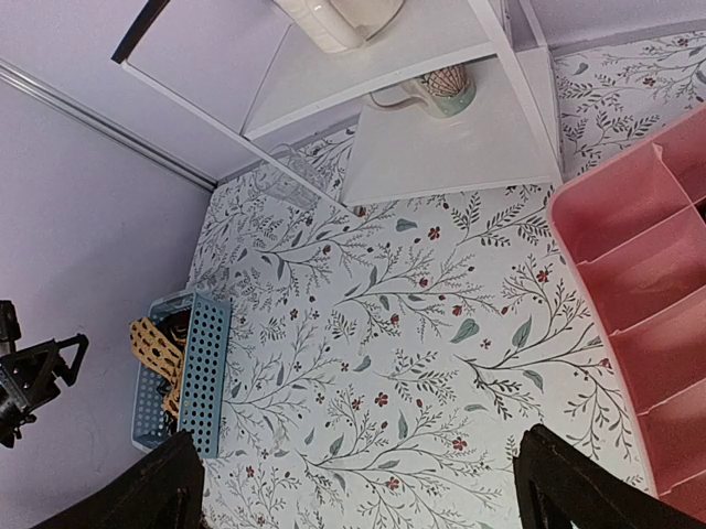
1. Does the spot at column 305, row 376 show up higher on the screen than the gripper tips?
Yes.
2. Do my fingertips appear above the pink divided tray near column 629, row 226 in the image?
No.
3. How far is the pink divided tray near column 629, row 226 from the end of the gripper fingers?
0.331 m from the fingertips.
